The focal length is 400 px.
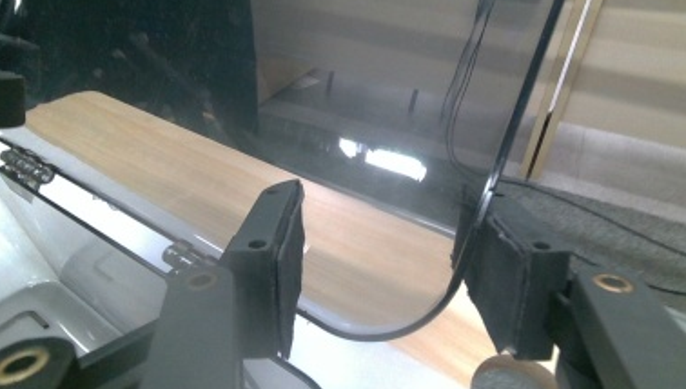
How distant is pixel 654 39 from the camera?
94.3 centimetres

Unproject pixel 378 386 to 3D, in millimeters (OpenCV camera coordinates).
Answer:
(16, 89, 184)

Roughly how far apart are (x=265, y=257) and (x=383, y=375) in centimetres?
14.3

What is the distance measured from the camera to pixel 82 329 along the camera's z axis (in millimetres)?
209

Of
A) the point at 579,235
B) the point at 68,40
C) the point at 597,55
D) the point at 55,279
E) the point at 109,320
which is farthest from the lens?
the point at 579,235

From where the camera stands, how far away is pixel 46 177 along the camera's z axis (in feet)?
0.508

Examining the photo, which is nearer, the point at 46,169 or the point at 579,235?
the point at 46,169

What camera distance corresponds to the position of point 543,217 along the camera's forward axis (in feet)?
4.032

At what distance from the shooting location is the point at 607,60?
1023mm

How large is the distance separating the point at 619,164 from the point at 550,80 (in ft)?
1.688

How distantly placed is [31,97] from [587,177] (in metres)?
1.528

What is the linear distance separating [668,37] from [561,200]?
534 mm

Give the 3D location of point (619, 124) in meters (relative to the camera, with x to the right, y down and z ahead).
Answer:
(0.783, -0.198, 1.099)

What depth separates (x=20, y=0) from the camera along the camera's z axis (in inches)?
7.39

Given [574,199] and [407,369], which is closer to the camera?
[407,369]

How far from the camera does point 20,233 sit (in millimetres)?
210

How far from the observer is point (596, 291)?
60 millimetres

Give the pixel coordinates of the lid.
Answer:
(369, 153)
